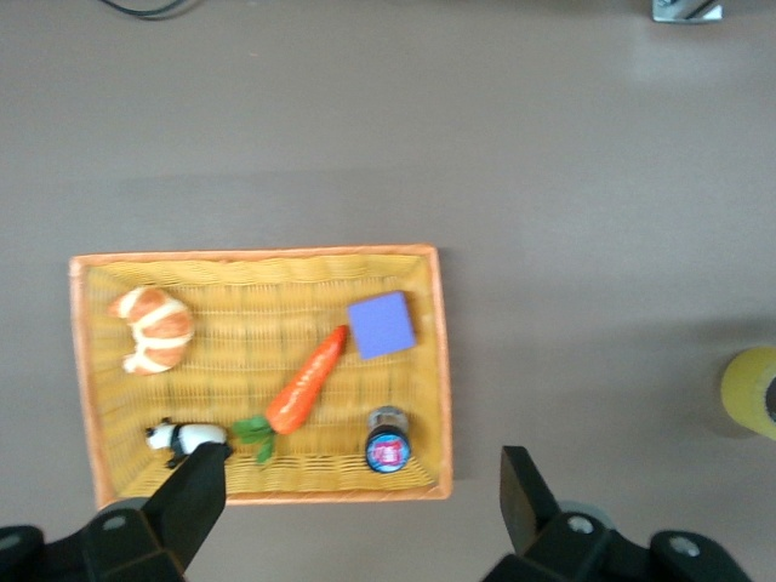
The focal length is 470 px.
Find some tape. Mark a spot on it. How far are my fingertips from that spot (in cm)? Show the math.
Where the fingertips would meet: at (362, 473), depth ≈ 16.4 cm
Tape: at (751, 392), depth ≈ 53.9 cm
Forward = object depth - fingertip depth = 53.9 - 16.4 = 37.5 cm
Right of the fingertips ≈ 42.7 cm
Down from the fingertips ≈ 4.9 cm
Straight-line distance = sqrt(forward^2 + right^2 + down^2) = sqrt(37.5^2 + 42.7^2 + 4.9^2) = 57.0 cm
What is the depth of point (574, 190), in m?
0.568
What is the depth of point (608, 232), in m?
0.572
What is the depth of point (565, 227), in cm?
57.1
